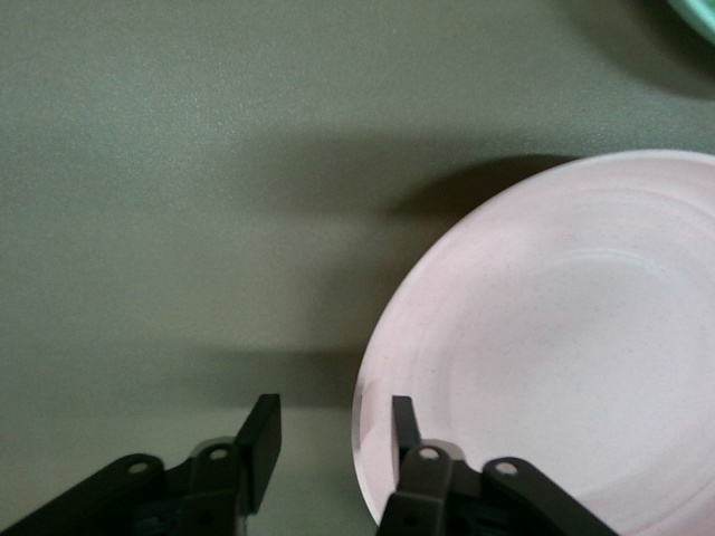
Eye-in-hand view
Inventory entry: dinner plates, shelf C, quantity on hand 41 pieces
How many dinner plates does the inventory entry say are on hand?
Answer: 41 pieces
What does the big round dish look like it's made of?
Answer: Probably speckled plastic
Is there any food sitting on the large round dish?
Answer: No, it's empty.
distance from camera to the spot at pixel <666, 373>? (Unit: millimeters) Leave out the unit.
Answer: 192
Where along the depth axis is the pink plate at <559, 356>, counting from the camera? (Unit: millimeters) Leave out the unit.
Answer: 187
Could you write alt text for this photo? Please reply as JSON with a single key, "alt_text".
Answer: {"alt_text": "Two black gripper fingers at the edge of a pale pink plate on a grey-green surface, with a bit of a green object in the top corner."}
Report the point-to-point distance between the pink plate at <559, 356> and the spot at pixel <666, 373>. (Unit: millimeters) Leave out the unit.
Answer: 52
